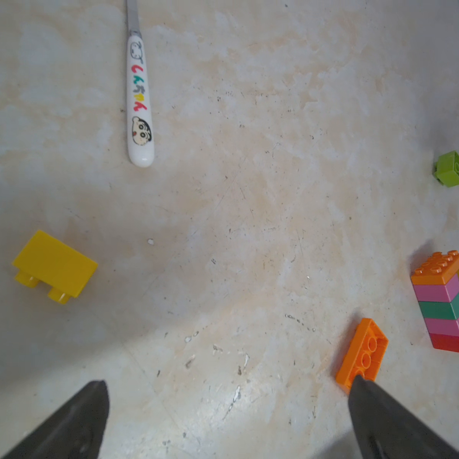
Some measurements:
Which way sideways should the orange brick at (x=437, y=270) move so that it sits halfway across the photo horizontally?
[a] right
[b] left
[b]

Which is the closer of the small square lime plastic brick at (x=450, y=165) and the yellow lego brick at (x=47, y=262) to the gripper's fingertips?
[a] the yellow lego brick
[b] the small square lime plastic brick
[a]

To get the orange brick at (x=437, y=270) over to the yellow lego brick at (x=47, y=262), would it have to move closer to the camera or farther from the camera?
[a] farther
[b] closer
[b]

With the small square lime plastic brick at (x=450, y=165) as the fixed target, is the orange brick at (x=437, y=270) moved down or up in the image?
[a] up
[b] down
[a]

